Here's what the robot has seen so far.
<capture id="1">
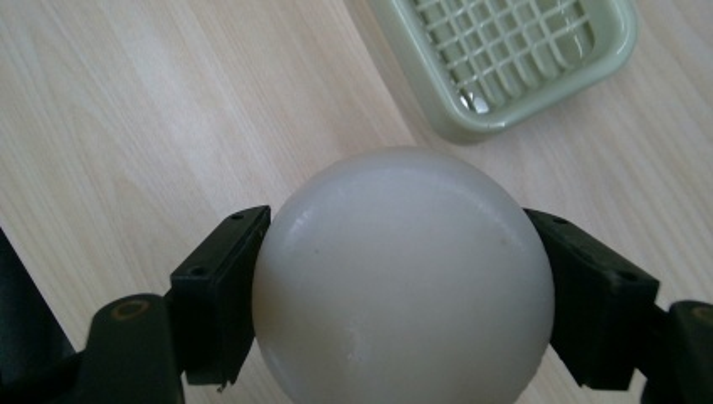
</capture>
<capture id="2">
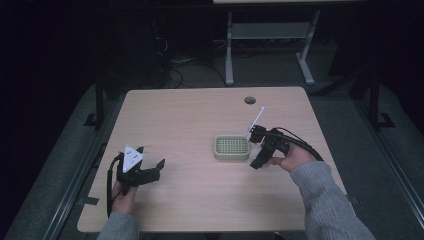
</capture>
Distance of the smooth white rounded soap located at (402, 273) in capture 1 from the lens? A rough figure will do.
7 cm

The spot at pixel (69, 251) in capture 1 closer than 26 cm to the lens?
Yes

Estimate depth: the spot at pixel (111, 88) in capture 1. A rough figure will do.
19 cm

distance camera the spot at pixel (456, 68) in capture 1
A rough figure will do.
17 cm

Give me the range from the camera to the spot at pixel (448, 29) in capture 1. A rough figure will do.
17 cm

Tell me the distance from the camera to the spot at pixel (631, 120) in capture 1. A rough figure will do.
18 cm

